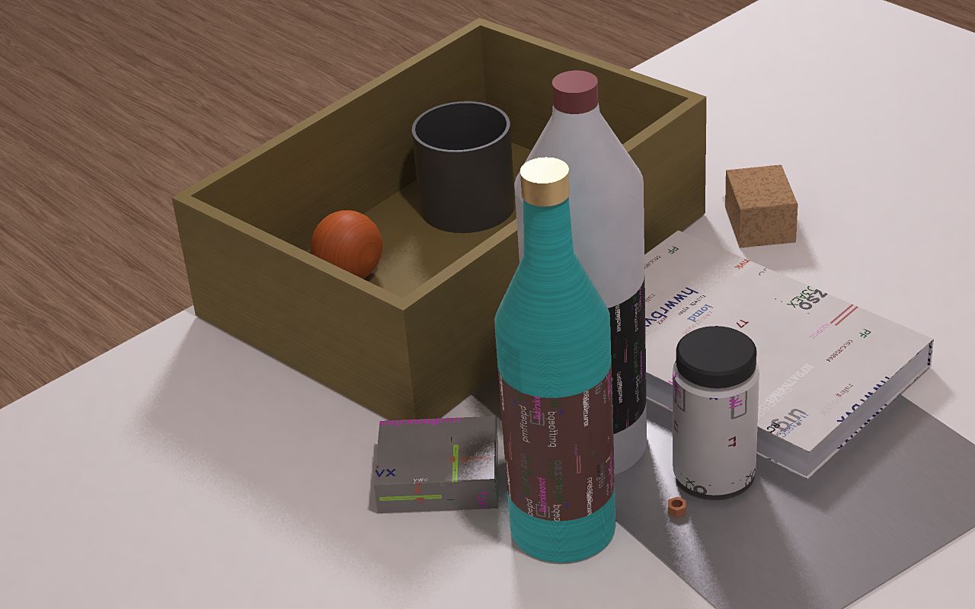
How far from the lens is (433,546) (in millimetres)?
1252

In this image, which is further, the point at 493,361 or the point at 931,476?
the point at 493,361

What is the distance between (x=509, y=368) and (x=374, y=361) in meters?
0.220

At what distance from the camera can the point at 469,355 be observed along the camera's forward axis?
1.364 metres

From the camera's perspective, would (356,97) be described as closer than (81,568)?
No

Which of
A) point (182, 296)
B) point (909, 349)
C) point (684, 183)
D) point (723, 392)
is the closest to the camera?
point (723, 392)

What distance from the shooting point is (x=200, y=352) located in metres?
1.454

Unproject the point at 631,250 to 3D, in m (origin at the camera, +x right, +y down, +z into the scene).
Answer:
(0.098, -0.037, 1.192)

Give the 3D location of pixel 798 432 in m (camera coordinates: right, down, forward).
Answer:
(0.228, 0.094, 1.282)

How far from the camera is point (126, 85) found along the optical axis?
125.23 inches

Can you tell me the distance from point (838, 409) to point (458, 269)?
0.990ft

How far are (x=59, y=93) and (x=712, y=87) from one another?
174.5cm

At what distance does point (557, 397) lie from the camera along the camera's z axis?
113.9cm

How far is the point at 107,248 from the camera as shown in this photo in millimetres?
2754

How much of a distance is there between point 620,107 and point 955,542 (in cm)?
52.4

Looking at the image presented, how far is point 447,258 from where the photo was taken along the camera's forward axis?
5.029 feet

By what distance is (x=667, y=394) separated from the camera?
1.347 meters

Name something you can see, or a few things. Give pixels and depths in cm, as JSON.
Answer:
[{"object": "book", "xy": [796, 339], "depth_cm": 137.0}, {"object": "bottle", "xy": [555, 384], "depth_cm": 113.2}]
